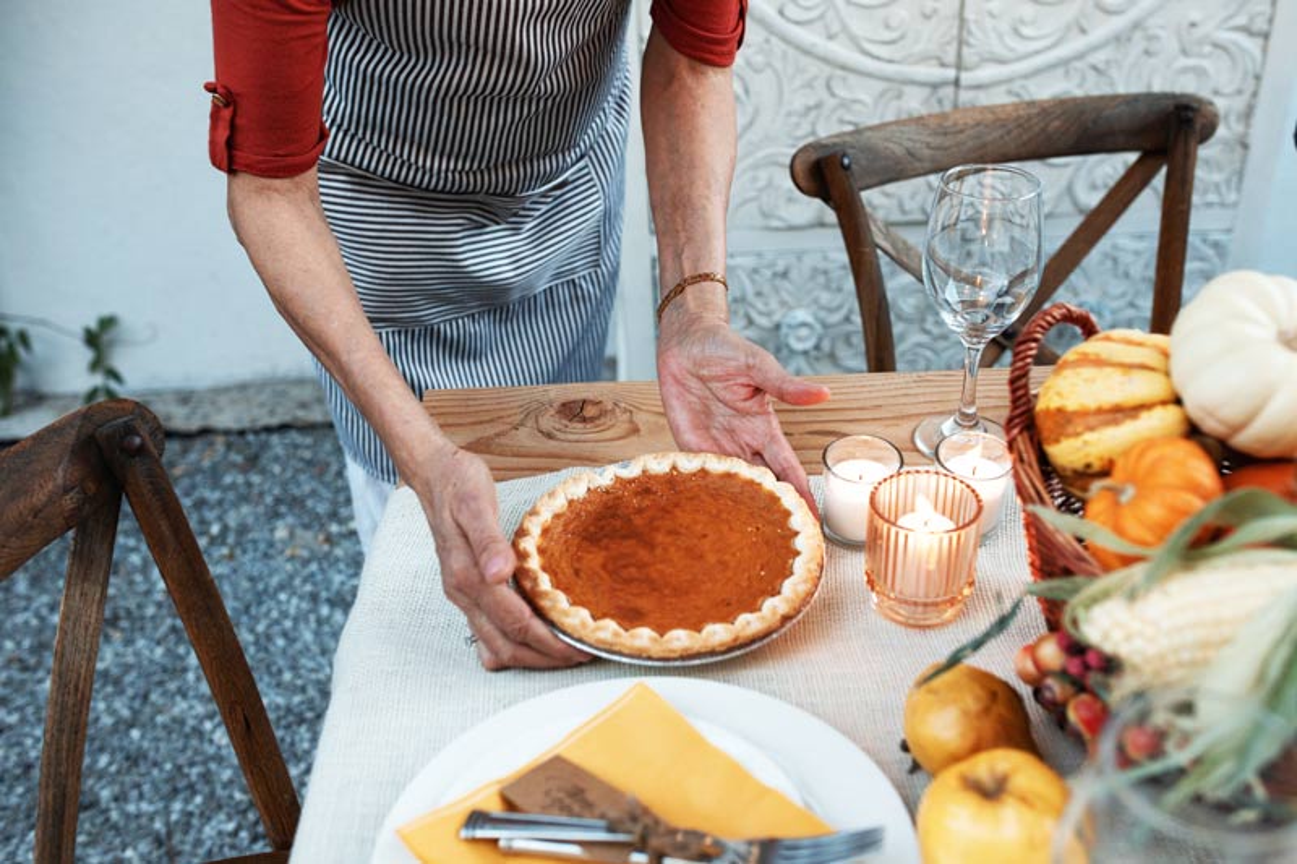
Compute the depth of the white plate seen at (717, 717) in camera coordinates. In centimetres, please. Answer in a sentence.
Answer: That's 114 centimeters.
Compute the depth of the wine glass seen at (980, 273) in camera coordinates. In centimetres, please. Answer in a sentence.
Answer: That's 143 centimeters.
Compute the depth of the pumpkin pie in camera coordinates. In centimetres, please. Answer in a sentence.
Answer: That's 127 centimeters.
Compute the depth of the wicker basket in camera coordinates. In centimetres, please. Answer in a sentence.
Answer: That's 111 centimeters.
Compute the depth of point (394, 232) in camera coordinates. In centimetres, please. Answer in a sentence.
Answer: That's 171 centimeters.
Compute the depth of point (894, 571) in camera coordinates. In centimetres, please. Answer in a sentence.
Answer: That's 123 centimeters.
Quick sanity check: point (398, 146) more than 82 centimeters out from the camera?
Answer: Yes.
